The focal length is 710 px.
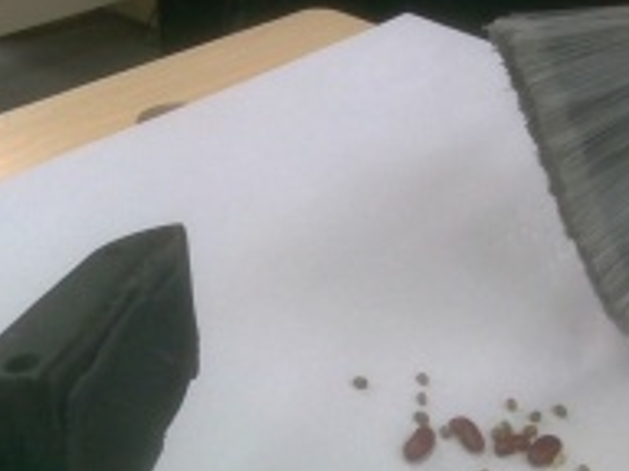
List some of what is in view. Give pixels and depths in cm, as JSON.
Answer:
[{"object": "beans", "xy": [545, 453], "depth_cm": 26.4}, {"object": "brush", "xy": [614, 155], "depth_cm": 23.8}]

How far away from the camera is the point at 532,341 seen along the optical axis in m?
0.311

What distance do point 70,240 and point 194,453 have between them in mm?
143

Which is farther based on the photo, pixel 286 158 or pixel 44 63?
pixel 44 63

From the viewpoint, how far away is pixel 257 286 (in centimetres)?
33.7

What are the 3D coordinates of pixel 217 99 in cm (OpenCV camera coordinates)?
(-6.3, -9.1, 48.2)

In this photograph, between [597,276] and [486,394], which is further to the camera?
[486,394]

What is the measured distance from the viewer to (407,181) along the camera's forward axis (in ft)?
1.356

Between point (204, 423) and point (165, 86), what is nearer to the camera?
point (204, 423)

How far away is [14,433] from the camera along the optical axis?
0.066m

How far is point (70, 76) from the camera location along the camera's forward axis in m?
1.787

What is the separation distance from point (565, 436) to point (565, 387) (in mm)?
26

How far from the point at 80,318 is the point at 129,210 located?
1.031ft

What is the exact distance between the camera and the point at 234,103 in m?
0.478

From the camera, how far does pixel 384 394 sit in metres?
0.287

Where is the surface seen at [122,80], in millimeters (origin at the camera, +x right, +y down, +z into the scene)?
(-140, -115, 542)

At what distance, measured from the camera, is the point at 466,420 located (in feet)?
0.899

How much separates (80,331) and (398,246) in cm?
29.9
